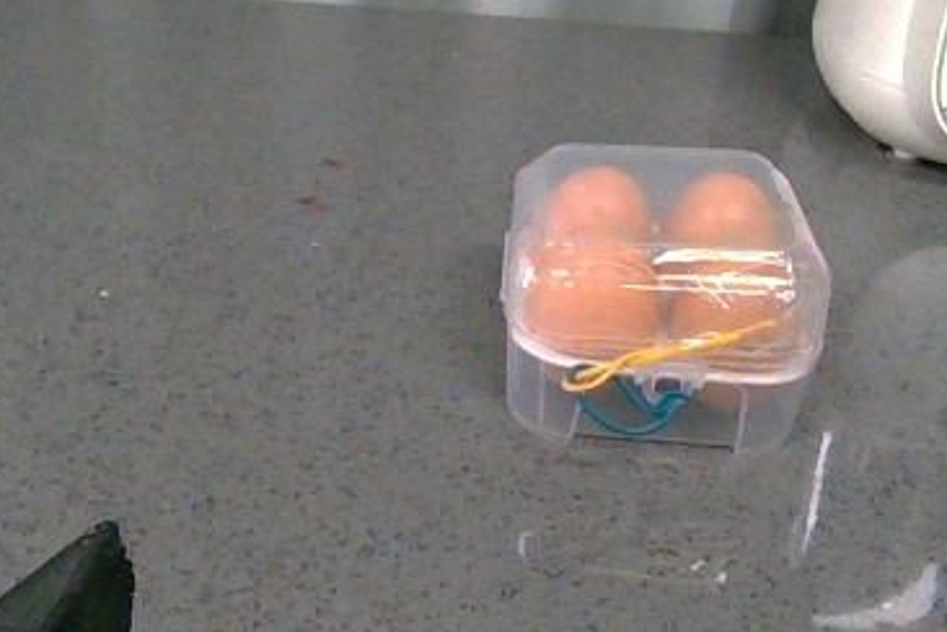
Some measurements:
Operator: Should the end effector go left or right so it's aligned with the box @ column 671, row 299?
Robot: right
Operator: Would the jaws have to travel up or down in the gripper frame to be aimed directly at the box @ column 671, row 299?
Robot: down
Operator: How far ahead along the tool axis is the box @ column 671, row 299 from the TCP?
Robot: 19.5 centimeters
